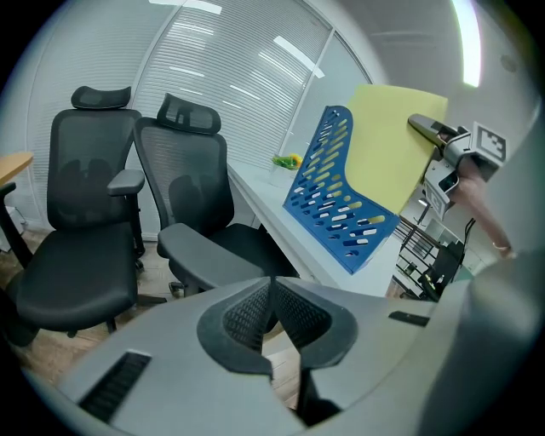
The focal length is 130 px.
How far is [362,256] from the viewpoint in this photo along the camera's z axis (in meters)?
0.184

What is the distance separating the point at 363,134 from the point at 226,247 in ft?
2.112

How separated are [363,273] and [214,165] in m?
0.743

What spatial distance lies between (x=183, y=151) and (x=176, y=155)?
0.043 m

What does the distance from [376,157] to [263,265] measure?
53.0 cm

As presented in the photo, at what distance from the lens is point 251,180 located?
1.671 ft

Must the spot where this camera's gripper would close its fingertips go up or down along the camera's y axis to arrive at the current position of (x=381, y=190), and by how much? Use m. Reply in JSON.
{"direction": "up", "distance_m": 0.095}

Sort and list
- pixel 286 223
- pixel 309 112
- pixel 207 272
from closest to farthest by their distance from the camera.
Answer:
1. pixel 207 272
2. pixel 286 223
3. pixel 309 112

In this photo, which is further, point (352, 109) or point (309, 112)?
point (309, 112)

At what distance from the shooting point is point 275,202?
14.86 inches

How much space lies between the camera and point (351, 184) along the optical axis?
0.210 metres

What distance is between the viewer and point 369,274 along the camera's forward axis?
8.32 inches

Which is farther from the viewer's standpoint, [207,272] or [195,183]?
[195,183]

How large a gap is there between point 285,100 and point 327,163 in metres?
0.879

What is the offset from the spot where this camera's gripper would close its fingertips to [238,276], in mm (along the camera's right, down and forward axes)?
(-60, 40, 74)

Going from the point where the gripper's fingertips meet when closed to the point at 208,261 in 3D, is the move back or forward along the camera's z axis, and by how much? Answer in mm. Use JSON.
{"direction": "forward", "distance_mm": 84}

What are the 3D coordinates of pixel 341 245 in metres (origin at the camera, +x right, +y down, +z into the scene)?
(0.127, 0.055, 0.217)

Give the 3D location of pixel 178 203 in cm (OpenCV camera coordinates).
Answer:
(-38.1, -5.2, 45.7)

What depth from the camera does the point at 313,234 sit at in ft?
0.886

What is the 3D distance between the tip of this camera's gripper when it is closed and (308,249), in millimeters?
126

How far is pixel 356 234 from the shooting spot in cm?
19.6

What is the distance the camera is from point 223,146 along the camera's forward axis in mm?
676

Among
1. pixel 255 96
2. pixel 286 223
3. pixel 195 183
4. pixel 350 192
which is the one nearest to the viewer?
pixel 350 192

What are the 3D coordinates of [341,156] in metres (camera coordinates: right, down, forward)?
(0.139, -0.118, 0.224)

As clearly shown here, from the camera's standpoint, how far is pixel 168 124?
38.1 centimetres

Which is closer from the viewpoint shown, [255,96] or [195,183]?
[195,183]

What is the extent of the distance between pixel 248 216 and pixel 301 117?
0.930 metres
